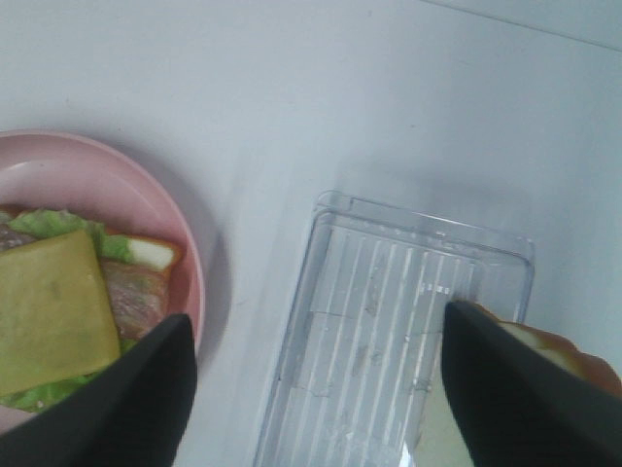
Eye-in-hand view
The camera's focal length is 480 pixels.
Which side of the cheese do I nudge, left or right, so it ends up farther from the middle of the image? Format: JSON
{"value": "right"}

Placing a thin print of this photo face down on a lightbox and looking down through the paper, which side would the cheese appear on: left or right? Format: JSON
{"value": "right"}

